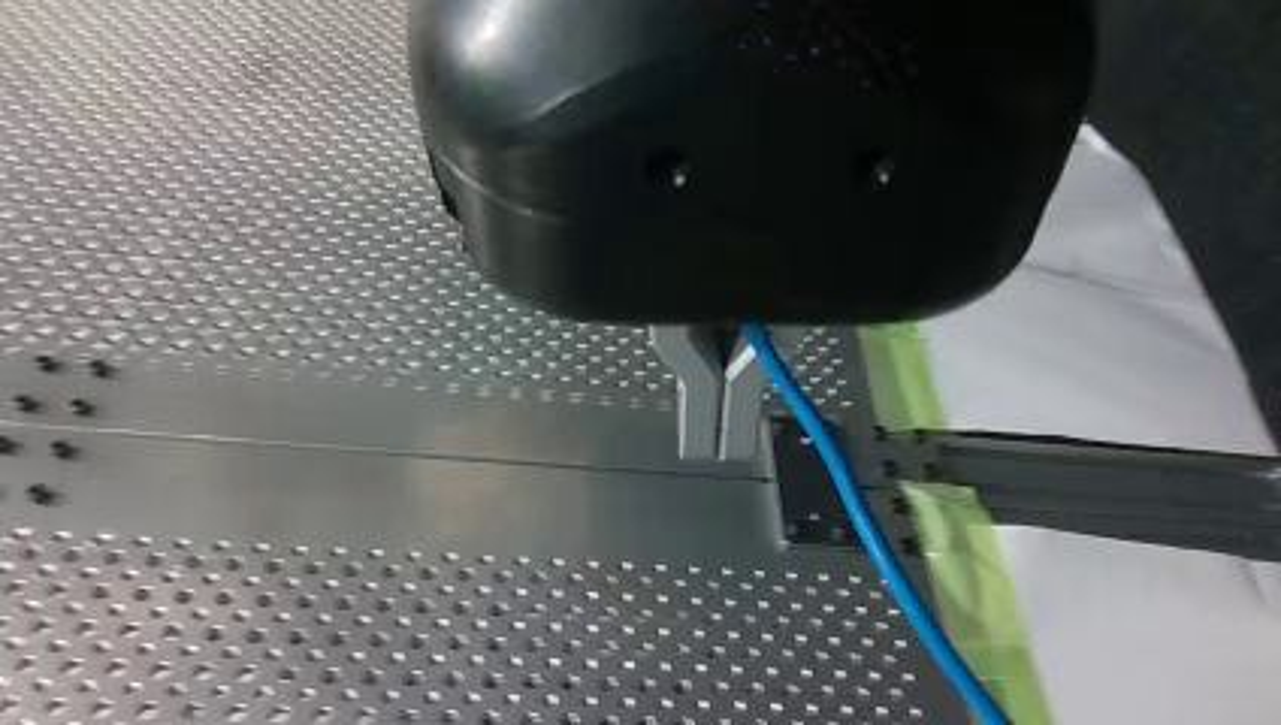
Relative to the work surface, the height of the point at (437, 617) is 0 millimeters.
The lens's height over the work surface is 465 millimeters.
